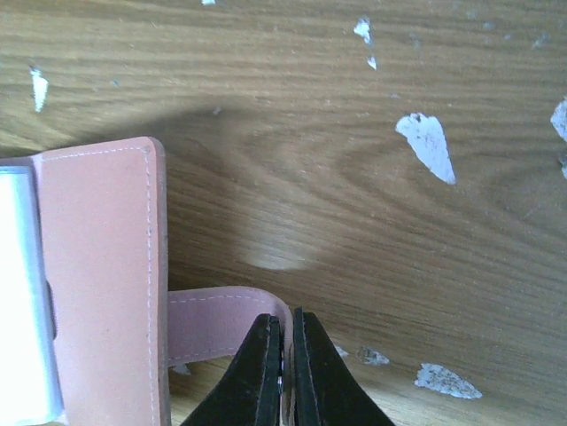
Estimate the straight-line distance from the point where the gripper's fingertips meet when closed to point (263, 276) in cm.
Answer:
2.3

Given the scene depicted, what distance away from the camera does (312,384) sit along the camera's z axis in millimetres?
62

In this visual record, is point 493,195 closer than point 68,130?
Yes

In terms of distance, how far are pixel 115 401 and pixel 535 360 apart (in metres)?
0.13

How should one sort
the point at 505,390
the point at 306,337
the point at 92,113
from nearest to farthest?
the point at 306,337
the point at 505,390
the point at 92,113

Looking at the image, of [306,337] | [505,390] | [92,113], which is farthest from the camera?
[92,113]

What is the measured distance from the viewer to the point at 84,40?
0.12 m

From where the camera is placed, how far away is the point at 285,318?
10.2 centimetres

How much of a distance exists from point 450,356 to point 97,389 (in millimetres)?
113

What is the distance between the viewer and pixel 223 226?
4.50 inches

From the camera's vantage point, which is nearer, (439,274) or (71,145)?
(439,274)

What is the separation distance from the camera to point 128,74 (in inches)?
4.60

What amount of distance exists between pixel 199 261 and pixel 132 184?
0.112ft

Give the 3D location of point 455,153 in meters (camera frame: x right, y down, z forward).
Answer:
(0.047, -0.017, 0.096)

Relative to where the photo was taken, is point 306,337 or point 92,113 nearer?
point 306,337

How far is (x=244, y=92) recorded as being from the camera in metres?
0.11

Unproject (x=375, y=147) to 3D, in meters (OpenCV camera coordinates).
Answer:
(0.026, -0.019, 0.101)

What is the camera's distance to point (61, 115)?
125 mm

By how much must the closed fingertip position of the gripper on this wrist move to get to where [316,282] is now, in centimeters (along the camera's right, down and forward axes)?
(0.9, -1.2, 1.3)

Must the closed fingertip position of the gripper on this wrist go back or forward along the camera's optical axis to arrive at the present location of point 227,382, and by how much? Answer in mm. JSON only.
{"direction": "back", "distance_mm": 35}

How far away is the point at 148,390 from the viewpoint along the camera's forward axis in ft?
0.34

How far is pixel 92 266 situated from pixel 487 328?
0.12 m

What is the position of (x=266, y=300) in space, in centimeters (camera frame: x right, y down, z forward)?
(-0.6, 2.7, 11.0)

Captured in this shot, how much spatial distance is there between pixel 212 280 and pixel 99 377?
0.05 metres

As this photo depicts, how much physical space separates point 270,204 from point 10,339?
107 mm

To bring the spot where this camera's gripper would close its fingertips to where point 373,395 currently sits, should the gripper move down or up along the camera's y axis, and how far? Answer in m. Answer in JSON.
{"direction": "down", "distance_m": 0.024}

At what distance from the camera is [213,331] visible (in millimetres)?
116
